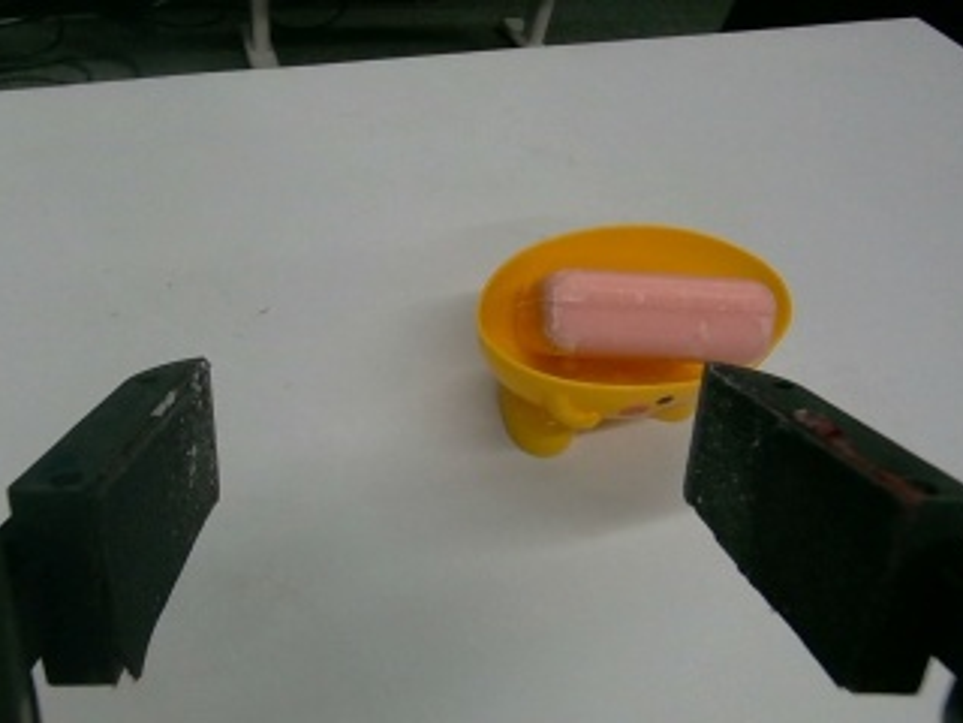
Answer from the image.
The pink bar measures 0.026 m across.
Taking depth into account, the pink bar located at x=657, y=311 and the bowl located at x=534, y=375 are 0.044 m apart.
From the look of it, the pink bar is 0.209 m from the camera.
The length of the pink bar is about 0.077 m.
